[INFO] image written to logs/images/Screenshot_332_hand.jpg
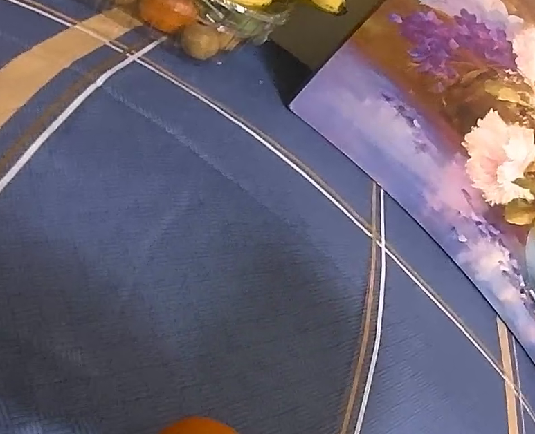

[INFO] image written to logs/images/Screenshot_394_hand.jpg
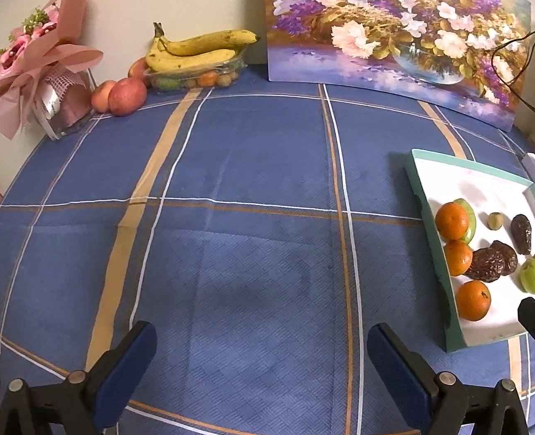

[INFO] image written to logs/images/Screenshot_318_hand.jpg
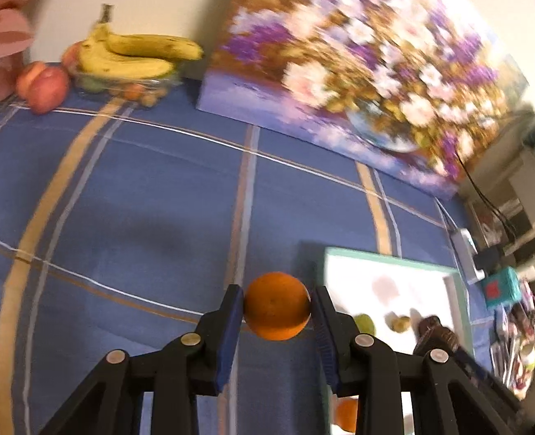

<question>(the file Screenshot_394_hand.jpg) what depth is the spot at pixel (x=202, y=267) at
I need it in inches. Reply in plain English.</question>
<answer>Looks like 8.6 inches.</answer>
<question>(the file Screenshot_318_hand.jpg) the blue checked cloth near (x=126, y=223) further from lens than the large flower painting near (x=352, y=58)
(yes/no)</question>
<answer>no</answer>
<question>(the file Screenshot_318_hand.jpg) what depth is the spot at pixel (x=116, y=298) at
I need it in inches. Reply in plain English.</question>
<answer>Roughly 7.5 inches.</answer>
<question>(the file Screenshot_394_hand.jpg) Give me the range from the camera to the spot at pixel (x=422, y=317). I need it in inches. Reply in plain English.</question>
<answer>Estimated at 7.2 inches.</answer>
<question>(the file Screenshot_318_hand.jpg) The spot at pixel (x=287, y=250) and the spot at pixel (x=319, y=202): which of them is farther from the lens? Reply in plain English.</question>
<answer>It would be the spot at pixel (x=319, y=202).</answer>
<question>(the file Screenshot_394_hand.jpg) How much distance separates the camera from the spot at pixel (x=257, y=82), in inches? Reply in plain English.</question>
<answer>Maybe 16.4 inches.</answer>
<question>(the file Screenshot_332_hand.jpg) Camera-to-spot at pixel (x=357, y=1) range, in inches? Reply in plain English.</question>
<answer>That's 13.3 inches.</answer>
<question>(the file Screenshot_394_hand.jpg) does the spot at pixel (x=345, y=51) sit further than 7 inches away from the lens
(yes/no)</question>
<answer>yes</answer>
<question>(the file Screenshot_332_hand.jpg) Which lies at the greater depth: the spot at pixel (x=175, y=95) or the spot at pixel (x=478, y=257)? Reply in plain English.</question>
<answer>The spot at pixel (x=478, y=257) is further away.</answer>
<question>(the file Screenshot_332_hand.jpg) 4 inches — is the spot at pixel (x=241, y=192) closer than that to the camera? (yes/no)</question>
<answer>no</answer>
